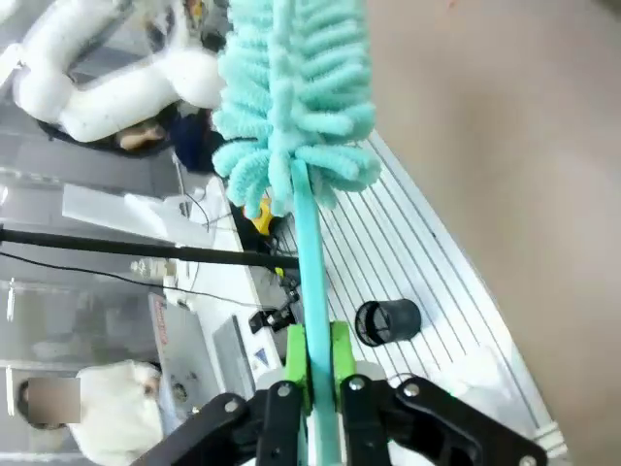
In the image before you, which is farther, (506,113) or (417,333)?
(417,333)

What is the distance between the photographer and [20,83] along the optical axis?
1.607ft

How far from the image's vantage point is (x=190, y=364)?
0.97 metres

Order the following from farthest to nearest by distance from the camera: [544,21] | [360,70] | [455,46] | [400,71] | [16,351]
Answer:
[16,351] → [400,71] → [455,46] → [544,21] → [360,70]

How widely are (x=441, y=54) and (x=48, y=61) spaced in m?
0.73

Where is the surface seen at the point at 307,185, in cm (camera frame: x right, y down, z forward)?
(0.1, -2.3, 14.1)

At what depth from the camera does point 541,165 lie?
335mm

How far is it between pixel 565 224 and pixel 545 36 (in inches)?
9.51

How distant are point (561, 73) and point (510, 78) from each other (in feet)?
0.25

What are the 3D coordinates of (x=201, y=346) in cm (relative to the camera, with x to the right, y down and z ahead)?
(-32.2, 31.8, 104.5)

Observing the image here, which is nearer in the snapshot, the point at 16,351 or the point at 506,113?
the point at 506,113

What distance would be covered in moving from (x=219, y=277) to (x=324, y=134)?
1.00 meters

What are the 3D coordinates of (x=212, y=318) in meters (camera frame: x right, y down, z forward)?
(-0.293, 0.240, 1.096)

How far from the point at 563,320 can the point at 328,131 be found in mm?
332

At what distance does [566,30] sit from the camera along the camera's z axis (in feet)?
0.93

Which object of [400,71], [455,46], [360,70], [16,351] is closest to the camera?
[360,70]

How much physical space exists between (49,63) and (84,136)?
0.19 metres

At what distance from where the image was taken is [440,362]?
50.1 cm

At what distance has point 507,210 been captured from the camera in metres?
0.37

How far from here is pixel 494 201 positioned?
0.39m

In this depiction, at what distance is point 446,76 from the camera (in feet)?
1.52

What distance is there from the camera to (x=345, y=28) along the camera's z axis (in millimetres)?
143

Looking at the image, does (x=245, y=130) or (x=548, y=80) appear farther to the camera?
(x=548, y=80)
